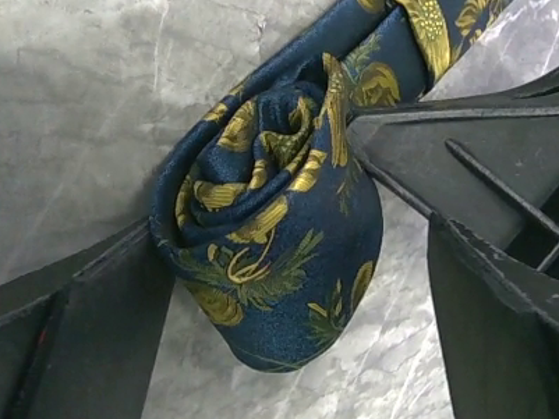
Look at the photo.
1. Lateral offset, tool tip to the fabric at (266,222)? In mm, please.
left by 7 millimeters
